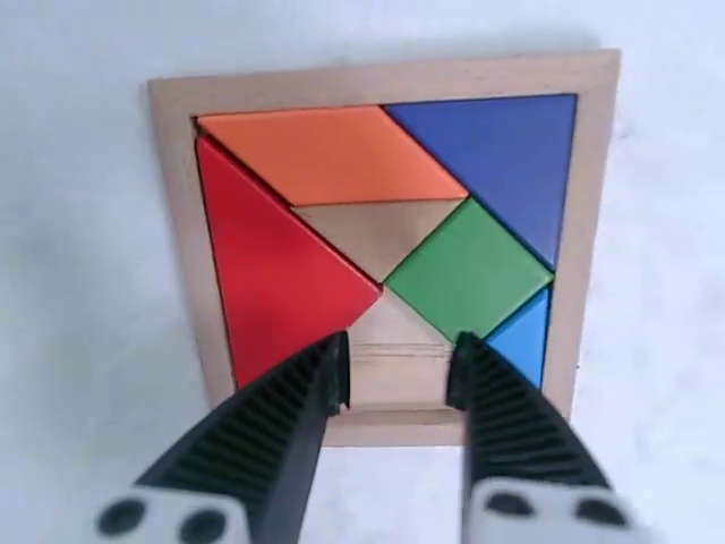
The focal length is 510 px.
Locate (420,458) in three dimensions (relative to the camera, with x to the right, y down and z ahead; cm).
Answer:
(1.7, 6.8, 18.7)

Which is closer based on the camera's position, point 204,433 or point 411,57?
point 204,433

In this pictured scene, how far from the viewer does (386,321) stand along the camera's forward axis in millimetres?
163

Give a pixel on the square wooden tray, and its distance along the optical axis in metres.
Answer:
(385, 82), 0.128 metres

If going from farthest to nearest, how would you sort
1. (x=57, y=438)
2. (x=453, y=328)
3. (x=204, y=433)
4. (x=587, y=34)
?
(x=57, y=438) → (x=453, y=328) → (x=587, y=34) → (x=204, y=433)

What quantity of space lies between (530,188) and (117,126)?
0.115 meters

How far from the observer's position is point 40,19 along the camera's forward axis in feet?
0.436

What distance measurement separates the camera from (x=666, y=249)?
0.153 metres

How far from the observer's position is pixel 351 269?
14.8 cm

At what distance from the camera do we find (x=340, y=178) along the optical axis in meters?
0.137

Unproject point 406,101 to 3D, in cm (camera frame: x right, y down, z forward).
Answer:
(0.8, -4.3, 13.0)

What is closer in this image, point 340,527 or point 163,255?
point 163,255

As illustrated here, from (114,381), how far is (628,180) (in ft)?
0.579

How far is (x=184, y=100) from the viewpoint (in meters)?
0.132

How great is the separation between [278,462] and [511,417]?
4.4cm

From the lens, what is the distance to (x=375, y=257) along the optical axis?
0.480 feet

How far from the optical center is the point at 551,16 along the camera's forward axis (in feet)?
0.424

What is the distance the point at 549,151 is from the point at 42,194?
145 millimetres
